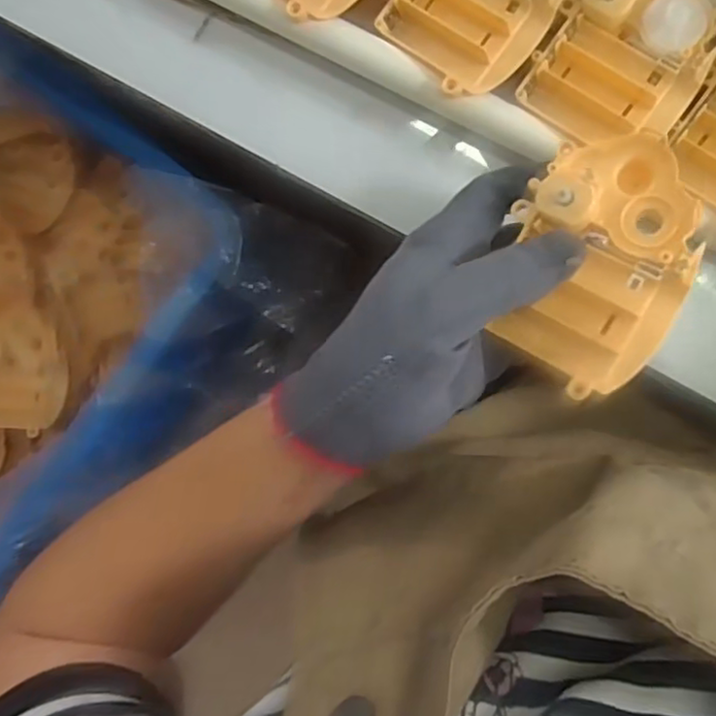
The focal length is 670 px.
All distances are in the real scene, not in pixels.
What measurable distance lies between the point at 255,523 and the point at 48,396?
0.39m

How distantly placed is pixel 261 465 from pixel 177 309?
18.8 centimetres

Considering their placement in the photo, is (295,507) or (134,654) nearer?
(295,507)

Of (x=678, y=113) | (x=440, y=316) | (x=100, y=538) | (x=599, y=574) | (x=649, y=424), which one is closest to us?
(x=599, y=574)

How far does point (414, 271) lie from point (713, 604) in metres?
0.14

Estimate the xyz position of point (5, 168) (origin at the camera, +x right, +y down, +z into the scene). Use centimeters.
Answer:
(-29.6, -16.6, 59.9)

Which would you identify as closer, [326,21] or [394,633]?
[394,633]

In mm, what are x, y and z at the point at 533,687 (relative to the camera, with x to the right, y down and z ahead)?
(60, 108, 231)

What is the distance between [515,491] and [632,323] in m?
0.09

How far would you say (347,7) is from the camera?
30.3 centimetres

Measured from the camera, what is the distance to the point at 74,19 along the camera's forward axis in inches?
13.55

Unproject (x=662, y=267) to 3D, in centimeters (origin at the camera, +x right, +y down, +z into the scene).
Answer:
(11.6, -3.4, 23.7)

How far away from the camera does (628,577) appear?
0.641 feet

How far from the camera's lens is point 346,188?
34.1 centimetres

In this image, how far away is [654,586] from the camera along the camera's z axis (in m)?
0.20

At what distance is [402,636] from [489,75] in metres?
0.24

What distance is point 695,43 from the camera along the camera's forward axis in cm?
26.8

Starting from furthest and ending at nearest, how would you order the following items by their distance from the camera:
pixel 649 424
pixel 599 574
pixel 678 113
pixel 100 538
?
pixel 649 424
pixel 100 538
pixel 678 113
pixel 599 574

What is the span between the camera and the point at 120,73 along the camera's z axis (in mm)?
351

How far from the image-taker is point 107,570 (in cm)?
32.4

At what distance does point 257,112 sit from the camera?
0.34 m

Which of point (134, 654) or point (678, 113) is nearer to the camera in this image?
point (678, 113)

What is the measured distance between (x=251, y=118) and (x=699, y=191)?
225 mm
